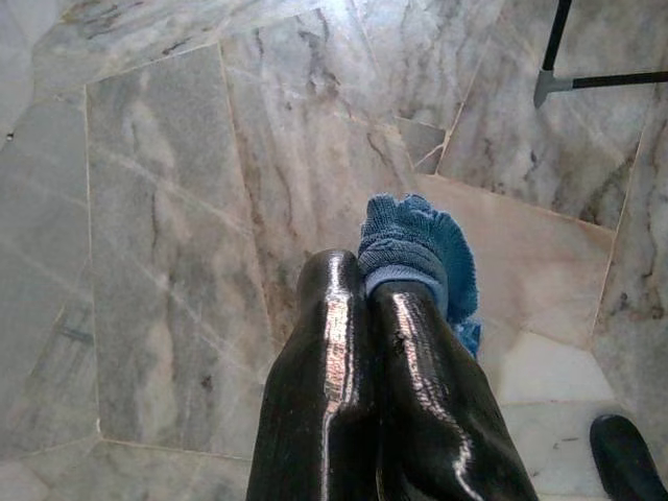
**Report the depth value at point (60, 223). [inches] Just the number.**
32.1

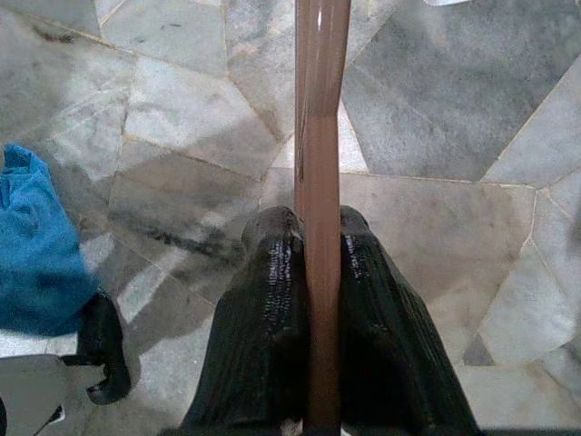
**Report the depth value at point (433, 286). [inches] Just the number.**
26.0

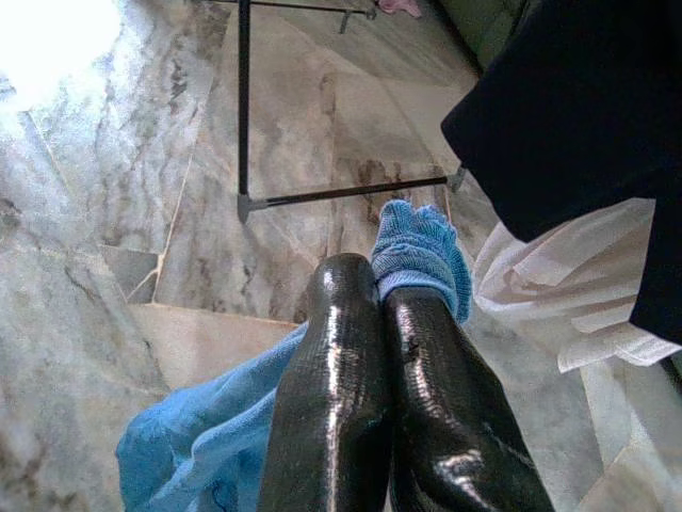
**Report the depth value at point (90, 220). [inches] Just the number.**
29.9

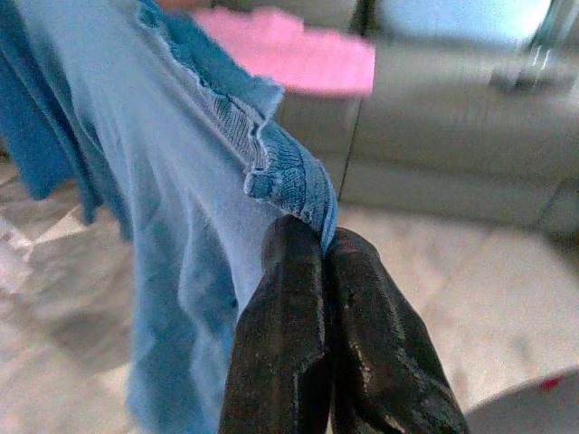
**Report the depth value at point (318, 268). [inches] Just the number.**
2.8

